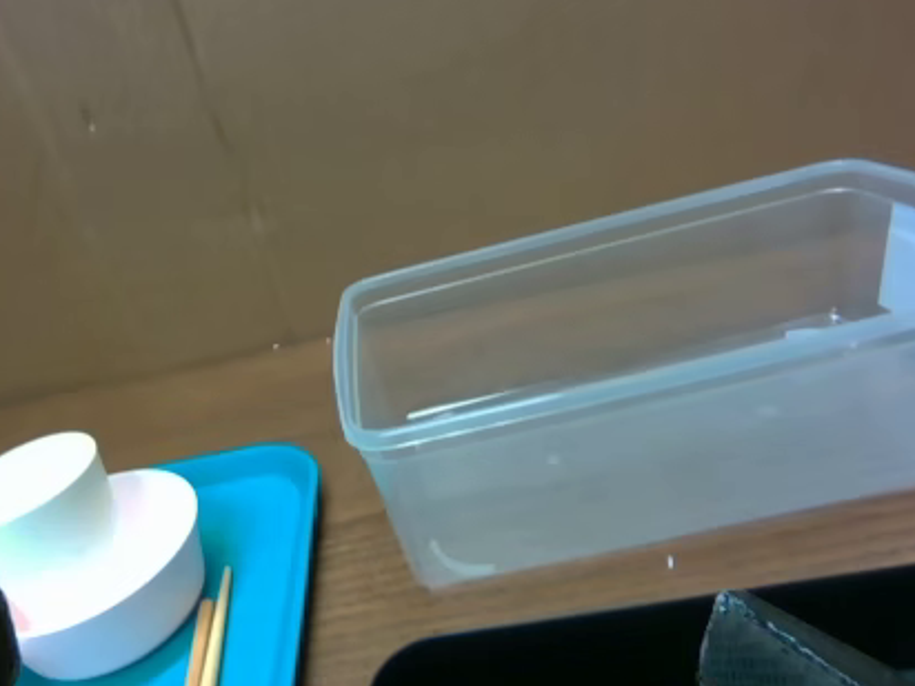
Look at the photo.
What distance along the pointing axis separates the jaws from the white cup at 29,511 (cm)?
19.4
Lateral shift needed to align the end effector with the white cup at 29,511 (cm)? Positive means right.
-14.8
